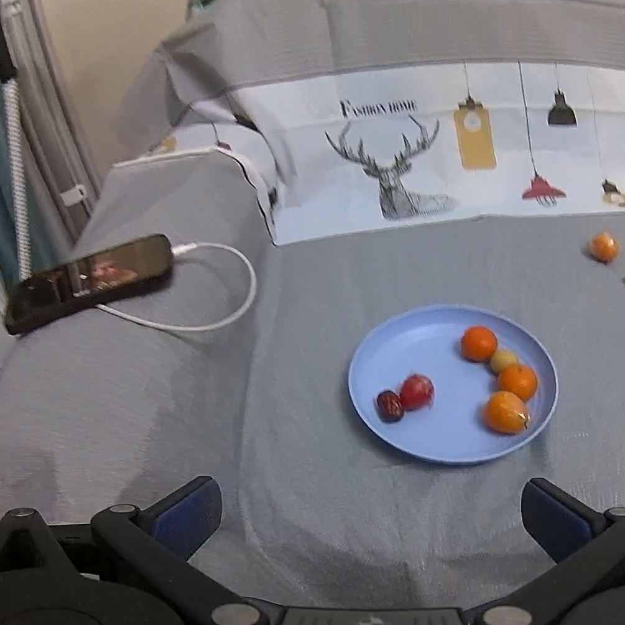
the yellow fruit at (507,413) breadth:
4 cm.
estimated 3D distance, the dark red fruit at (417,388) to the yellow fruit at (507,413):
8 cm.
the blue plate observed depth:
49 cm.
